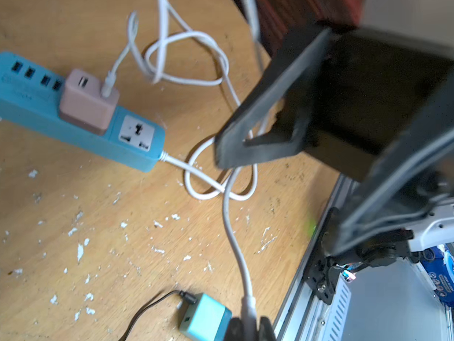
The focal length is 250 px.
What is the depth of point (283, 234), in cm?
42.9
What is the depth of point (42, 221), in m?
0.23
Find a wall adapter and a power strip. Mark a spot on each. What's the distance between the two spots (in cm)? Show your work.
Wall adapter: pixel (87, 99), depth: about 21.4 cm
Power strip: pixel (36, 99), depth: about 22.7 cm
Gap in the image plane: about 5.6 cm
Depth gap = 22.7 - 21.4 = 1.3 cm
Total distance = sqrt(gap in the image plane^2 + depth gap^2) = sqrt(5.6^2 + 1.3^2) = 5.7 cm
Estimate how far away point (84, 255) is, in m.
0.24
